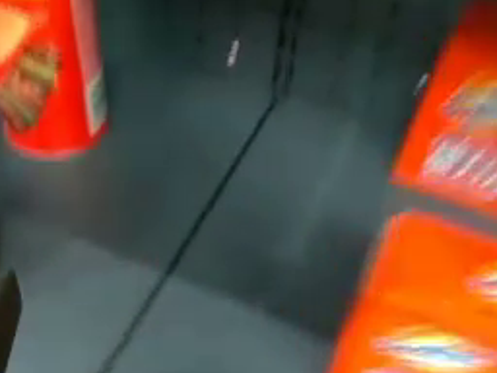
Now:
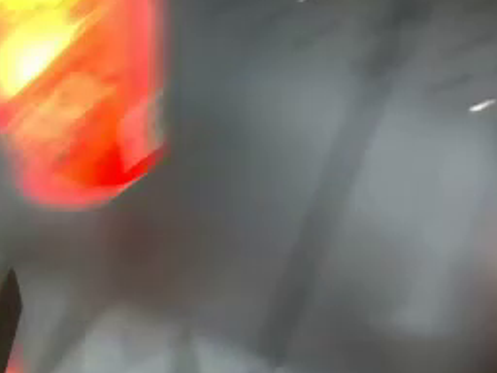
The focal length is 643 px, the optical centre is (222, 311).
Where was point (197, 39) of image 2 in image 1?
[133, 47]
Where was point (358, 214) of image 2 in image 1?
[247, 181]
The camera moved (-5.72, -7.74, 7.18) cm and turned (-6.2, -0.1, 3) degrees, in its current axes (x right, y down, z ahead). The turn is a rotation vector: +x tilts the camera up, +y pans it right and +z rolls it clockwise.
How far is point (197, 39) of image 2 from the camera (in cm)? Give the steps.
In image 1: (133, 47)
Lens distortion: small
With the camera's turn undone = (133, 47) rotated by (6.2, 0.1, -3) degrees = (113, -33)
Parallax in x = 113 − 197 = -84 px
Pixels from centre = 113 − 222 = -109 px
Depth = (focal length × move right − pixels from centre × move ahead) ÷ parallax = (643 × (-5.72) − (-109) × 7.18) ÷ (-84) = (-3677.96 − (-782.62)) ÷ (-84) = -2895.34 ÷ (-84) = 34.5 cm
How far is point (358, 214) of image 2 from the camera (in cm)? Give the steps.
In image 1: (247, 181)
Lens distortion: small
With the camera's turn undone = (247, 181) rotated by (6.2, 0.1, -3) degrees = (240, 105)
Parallax in x = 240 − 358 = -118 px
Pixels from centre = 240 − 222 = 18 px
Depth = (focal length × move right − pixels from centre × move ahead) ÷ parallax = (643 × (-5.72) − 18 × 7.18) ÷ (-118) = (-3677.96 − 129.24) ÷ (-118) = -3807.2 ÷ (-118) = 32.3 cm
